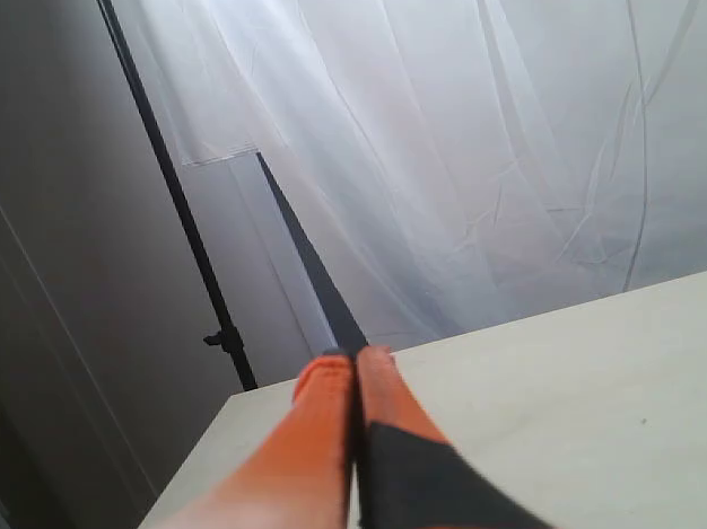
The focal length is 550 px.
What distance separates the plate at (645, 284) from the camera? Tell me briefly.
This photo doesn't show any plate.
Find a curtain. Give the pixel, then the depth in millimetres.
(500, 164), 794 millimeters
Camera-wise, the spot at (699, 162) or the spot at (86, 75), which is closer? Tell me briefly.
It's the spot at (699, 162).
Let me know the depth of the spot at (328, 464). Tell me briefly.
The depth is 75 millimeters.
